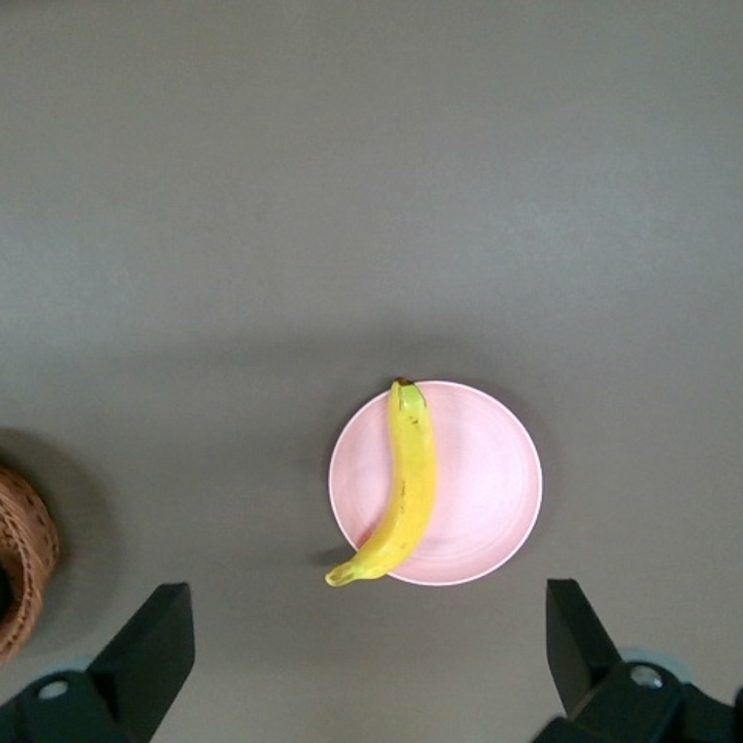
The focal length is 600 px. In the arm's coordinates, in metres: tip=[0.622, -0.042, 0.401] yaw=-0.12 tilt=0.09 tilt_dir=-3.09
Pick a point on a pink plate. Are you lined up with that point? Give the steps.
Pink plate: pixel (489, 488)
Spot straight below the gripper: (431, 384)
Offset right in the image ≈ 0.056 m
Offset up in the image ≈ -0.102 m
Image right, in the arm's axes = (cos(yaw), sin(yaw)) = (cos(-0.12), sin(-0.12)) = (0.993, -0.120)
Image up, in the arm's axes = (-sin(yaw), cos(yaw)) = (0.120, 0.993)
Move = offset right * image right + offset up * image up = 0.056 * (0.993, -0.120) + (-0.102) * (0.120, 0.993) = (0.043, -0.108) m
Goal = tip + move = (0.622, -0.042) + (0.043, -0.108) = (0.665, -0.150) m
Distance to move = sqrt(0.043^2 + (-0.108)^2) = 0.116 m
Lined up (within 0.02 m)? 0.116 >= 0.02, so no
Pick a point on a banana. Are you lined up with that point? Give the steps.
Banana: pixel (403, 525)
Spot straight below the gripper: (431, 384)
Offset right in the image ≈ -0.023 m
Offset up in the image ≈ -0.123 m
Image right, in the arm's axes = (cos(yaw), sin(yaw)) = (cos(-0.12), sin(-0.12)) = (0.993, -0.120)
Image up, in the arm's axes = (-sin(yaw), cos(yaw)) = (0.120, 0.993)
Move = offset right * image right + offset up * image up = -0.023 * (0.993, -0.120) + (-0.123) * (0.120, 0.993) = (-0.038, -0.119) m
Goal = tip + move = (0.622, -0.042) + (-0.038, -0.119) = (0.584, -0.161) m
Distance to move = sqrt((-0.038)^2 + (-0.119)^2) = 0.125 m
Lined up (within 0.02 m)? 0.125 >= 0.02, so no
